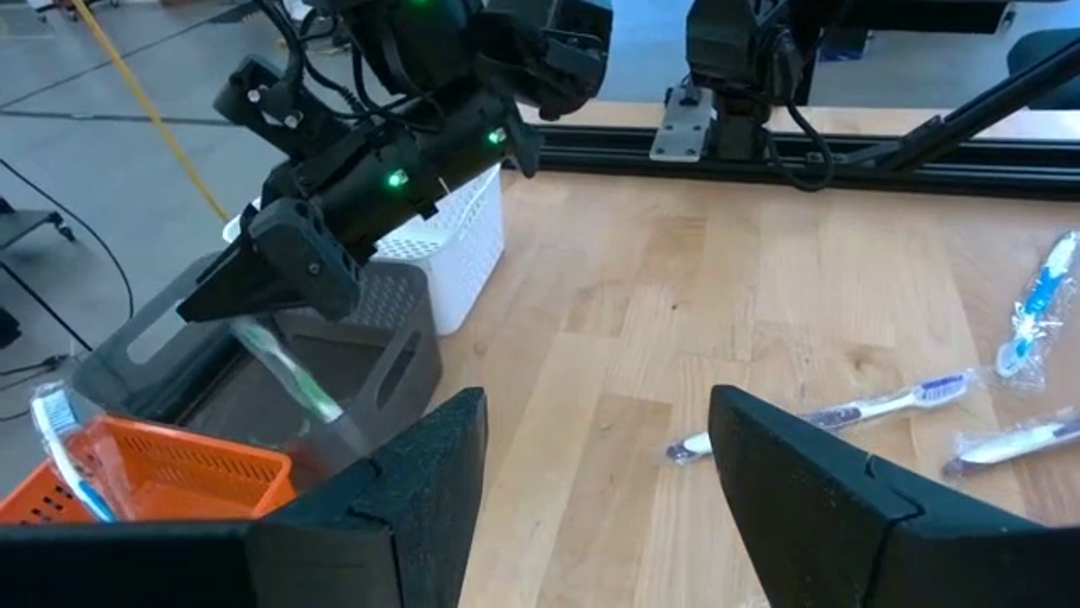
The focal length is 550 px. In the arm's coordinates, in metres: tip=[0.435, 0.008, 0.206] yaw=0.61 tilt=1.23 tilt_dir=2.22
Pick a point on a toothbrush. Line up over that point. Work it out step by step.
Toothbrush: at (1015, 353)
Going straight down, the gripper lands: below the picture
Error right in the picture ≈ 0.273 m
Error up in the picture ≈ 0.178 m
Picture right, in the arm's axes = (cos(yaw), sin(yaw)) = (cos(0.61), sin(0.61)) = (0.820, 0.573)
Picture up, in the arm's axes = (-sin(yaw), cos(yaw)) = (-0.573, 0.820)
Move = error right × picture right + error up × picture up = 0.273 × (0.820, 0.573) + 0.178 × (-0.573, 0.820) = (0.122, 0.302) m
New position = tip + move = (0.435, 0.008) + (0.122, 0.302) = (0.557, 0.310) m
Length of the move = √(0.122² + 0.302²) = 0.326 m
Lined up already (within 0.02 m)? 0.326 ≥ 0.02, so no
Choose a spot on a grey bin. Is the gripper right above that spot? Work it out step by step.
Grey bin: at (199, 387)
Going straight down, the gripper lands: below the picture
Error right in the picture ≈ -0.292 m
Error up in the picture ≈ 0.204 m
Picture right, in the arm's axes = (cos(yaw), sin(yaw)) = (cos(0.61), sin(0.61)) = (0.820, 0.573)
Picture up, in the arm's axes = (-sin(yaw), cos(yaw)) = (-0.573, 0.820)
Move = error right × picture right + error up × picture up = -0.292 × (0.820, 0.573) + 0.204 × (-0.573, 0.820) = (-0.356, 0.000) m
New position = tip + move = (0.435, 0.008) + (-0.356, 0.000) = (0.079, 0.008) m
Length of the move = √((-0.356)² + 0.000²) = 0.356 m
Lined up (within 0.02 m)? 0.356 ≥ 0.02, so no
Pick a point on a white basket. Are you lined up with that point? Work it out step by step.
White basket: at (448, 244)
Going straight down, the gripper lands: below the picture
Error right in the picture ≈ -0.088 m
Error up in the picture ≈ 0.242 m
Picture right, in the arm's axes = (cos(yaw), sin(yaw)) = (cos(0.61), sin(0.61)) = (0.820, 0.573)
Picture up, in the arm's axes = (-sin(yaw), cos(yaw)) = (-0.573, 0.820)
Move = error right × picture right + error up × picture up = -0.088 × (0.820, 0.573) + 0.242 × (-0.573, 0.820) = (-0.211, 0.148) m
New position = tip + move = (0.435, 0.008) + (-0.211, 0.148) = (0.224, 0.156) m
Length of the move = √((-0.211)² + 0.148²) = 0.258 m
Lined up (within 0.02 m)? 0.258 ≥ 0.02, so no
